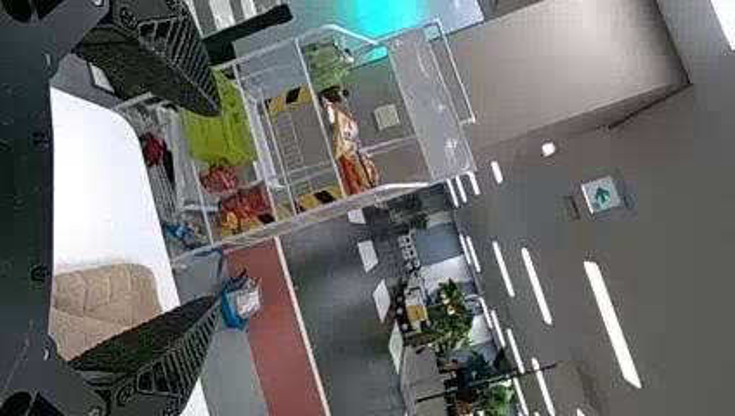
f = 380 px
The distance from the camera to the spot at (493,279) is 8.621 m.
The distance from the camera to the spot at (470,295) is 9.602 m.
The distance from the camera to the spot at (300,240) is 3.805 m.
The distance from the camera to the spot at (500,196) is 6.667 m.
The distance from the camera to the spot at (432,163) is 1.619 m.
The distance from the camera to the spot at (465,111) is 1.995 m.
